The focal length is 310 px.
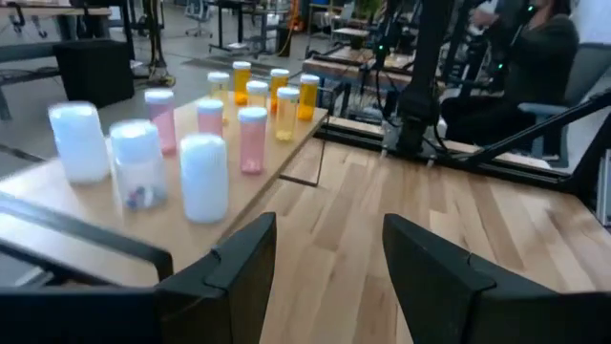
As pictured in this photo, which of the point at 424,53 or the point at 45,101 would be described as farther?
the point at 45,101

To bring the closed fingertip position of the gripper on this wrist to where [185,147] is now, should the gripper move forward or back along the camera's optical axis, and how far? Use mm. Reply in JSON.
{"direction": "forward", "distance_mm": 101}

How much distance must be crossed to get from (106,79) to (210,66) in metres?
1.880

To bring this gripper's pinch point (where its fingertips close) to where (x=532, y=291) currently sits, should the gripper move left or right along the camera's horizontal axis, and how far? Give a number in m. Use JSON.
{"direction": "right", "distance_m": 0.032}

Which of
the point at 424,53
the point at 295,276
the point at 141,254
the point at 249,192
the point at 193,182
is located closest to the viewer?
the point at 141,254

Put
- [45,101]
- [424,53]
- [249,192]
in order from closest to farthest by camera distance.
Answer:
[249,192], [424,53], [45,101]

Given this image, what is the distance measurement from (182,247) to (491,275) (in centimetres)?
18.8

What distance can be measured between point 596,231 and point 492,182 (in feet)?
0.612

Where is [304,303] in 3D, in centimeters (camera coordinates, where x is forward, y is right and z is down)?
(35.1, -0.4, 14.7)

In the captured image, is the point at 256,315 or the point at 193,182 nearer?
the point at 256,315

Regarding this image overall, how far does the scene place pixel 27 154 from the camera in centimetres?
210.0

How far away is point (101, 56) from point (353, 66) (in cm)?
246.9

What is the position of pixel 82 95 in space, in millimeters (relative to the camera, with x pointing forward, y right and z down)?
(2816, -2070, -730)

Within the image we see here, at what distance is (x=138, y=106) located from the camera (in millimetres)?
3085

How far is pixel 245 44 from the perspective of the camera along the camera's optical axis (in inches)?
220.77

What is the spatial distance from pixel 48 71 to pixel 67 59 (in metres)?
0.559

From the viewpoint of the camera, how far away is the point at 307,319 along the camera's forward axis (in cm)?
33.4

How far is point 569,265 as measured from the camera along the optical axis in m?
0.458

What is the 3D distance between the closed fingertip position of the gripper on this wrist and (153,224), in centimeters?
16.7

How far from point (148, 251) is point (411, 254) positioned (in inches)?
5.25

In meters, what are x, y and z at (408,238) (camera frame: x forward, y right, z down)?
(0.085, 0.028, 0.018)

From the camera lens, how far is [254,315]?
7.7 centimetres

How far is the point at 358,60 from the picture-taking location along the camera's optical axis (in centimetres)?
187.6

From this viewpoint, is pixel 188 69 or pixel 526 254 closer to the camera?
pixel 526 254

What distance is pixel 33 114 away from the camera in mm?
2641

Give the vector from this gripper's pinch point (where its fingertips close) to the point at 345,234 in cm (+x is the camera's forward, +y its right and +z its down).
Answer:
(35.4, 4.6, 7.1)

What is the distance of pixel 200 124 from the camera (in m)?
0.289
